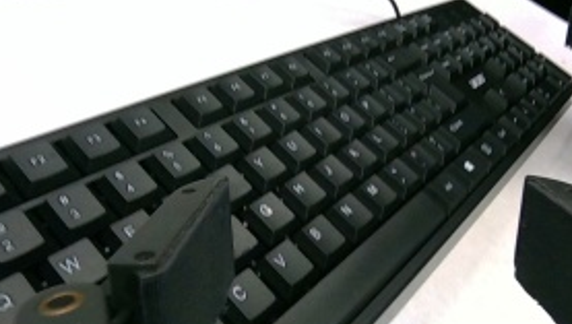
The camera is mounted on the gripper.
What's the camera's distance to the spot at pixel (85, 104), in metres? 0.212 metres
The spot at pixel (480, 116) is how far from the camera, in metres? 0.257 metres
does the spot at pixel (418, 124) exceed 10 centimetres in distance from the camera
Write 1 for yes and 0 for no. 1
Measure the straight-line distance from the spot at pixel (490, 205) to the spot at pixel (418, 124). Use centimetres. 6.1 centimetres
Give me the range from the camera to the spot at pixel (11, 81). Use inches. 8.3 inches
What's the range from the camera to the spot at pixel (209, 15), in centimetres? 28.8 centimetres
